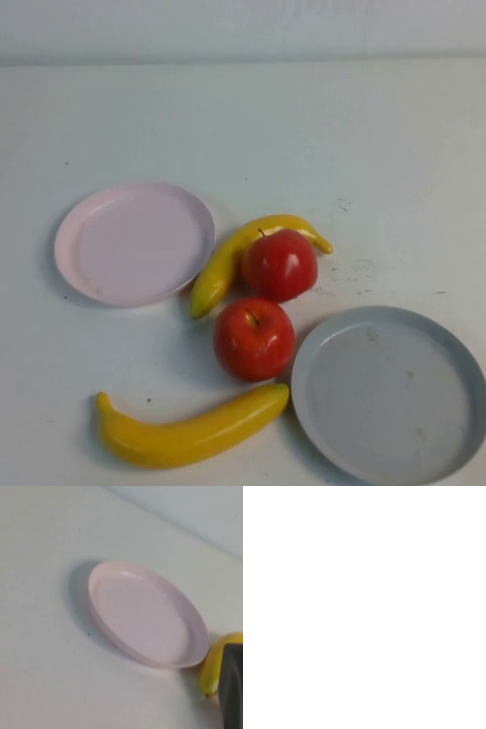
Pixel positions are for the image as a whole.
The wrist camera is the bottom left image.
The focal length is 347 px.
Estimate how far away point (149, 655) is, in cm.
40.8
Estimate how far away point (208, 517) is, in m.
0.78
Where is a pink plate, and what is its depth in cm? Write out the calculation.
Pixel: (146, 614)
Edge pixels: (89, 576), (204, 657)
Apparent span = √((204 − 89)² + (657 − 576)²) = 141 px
Actual span ≈ 17.6 cm
Distance = focal length × actual span / apparent span = 347 × 17.6 / 141 = 43.3 cm
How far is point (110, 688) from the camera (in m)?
0.35
